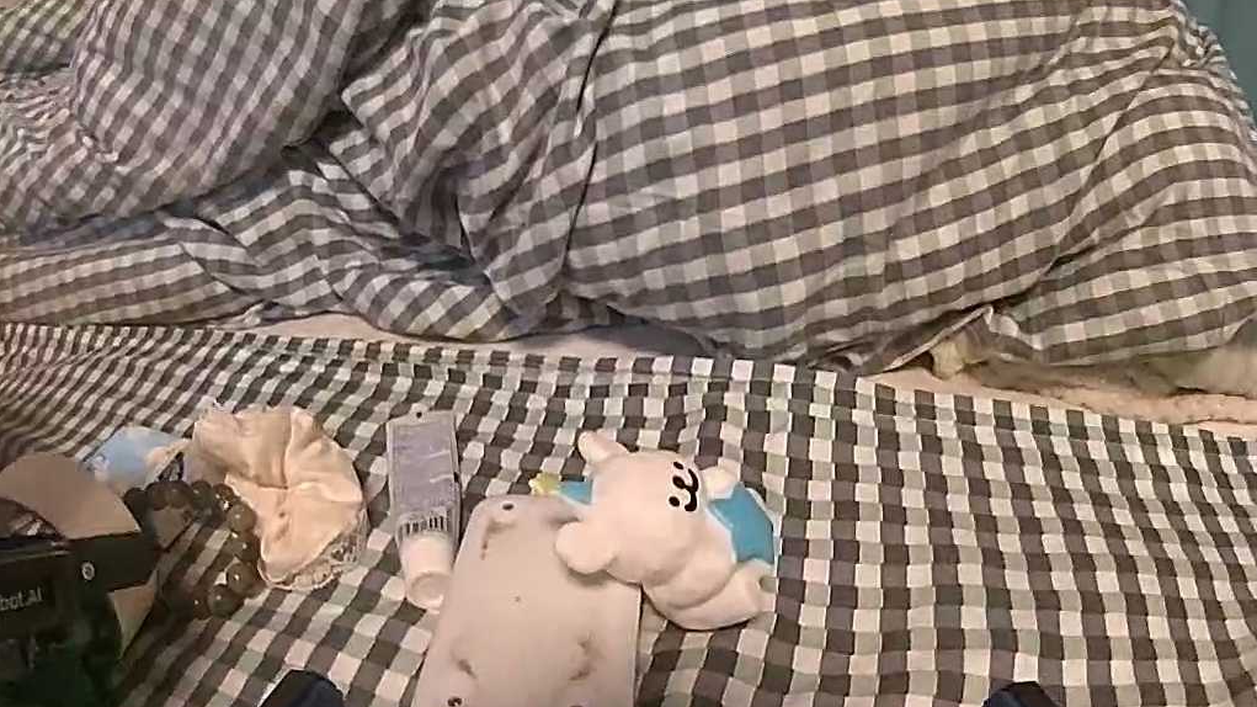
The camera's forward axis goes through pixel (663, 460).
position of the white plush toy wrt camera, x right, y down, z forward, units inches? (0.2, 0.8, 8.7)
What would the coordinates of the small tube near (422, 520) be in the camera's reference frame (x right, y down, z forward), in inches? (-3.6, 0.9, 10.8)
